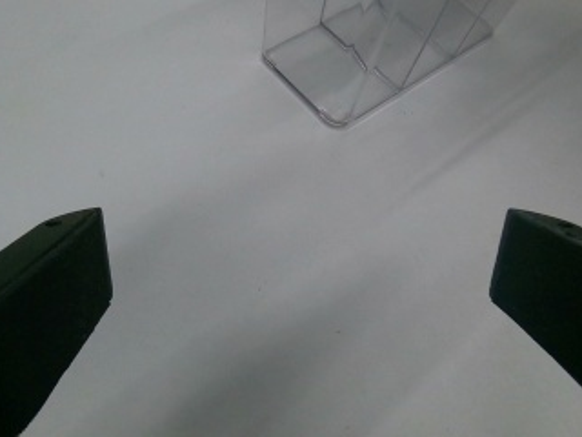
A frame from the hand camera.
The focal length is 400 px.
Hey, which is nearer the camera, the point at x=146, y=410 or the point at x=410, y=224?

point at x=146, y=410

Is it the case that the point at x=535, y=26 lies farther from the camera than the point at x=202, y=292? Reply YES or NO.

YES

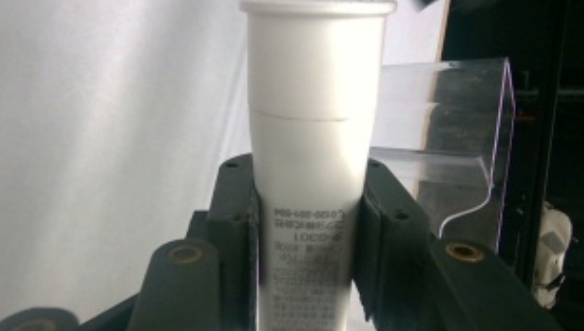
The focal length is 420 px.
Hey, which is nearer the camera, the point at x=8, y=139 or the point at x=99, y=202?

point at x=8, y=139

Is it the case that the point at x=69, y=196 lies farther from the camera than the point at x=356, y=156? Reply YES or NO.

YES

